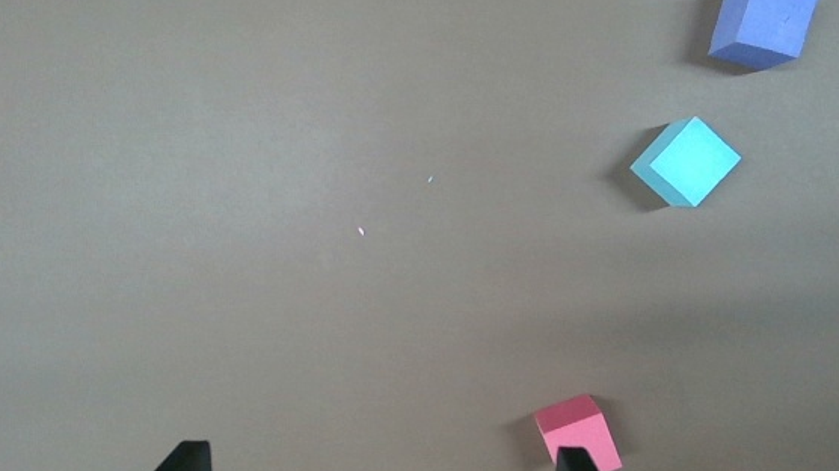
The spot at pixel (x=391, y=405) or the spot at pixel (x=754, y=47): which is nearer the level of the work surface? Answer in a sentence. Of the spot at pixel (x=391, y=405) and the spot at pixel (x=754, y=47), the spot at pixel (x=391, y=405) is lower.
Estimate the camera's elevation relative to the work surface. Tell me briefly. The camera is 23.9 inches above the work surface.
